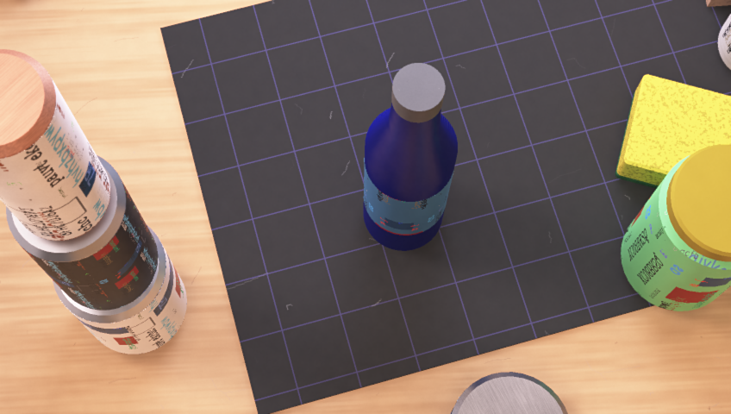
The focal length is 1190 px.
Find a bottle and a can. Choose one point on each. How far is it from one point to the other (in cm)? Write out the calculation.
Bottle: at (409, 161), depth ≈ 73.1 cm
Can: at (46, 155), depth ≈ 54.1 cm
Gap in the image plane ≈ 17.3 cm
Depth gap = 73.1 − 54.1 = 19.0 cm
Distance = √(gap in the image plane² + depth gap²) = √(17.3² + 19.0²) = 25.7 cm
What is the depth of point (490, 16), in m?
0.945
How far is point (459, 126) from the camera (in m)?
0.916
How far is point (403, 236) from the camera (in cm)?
85.0
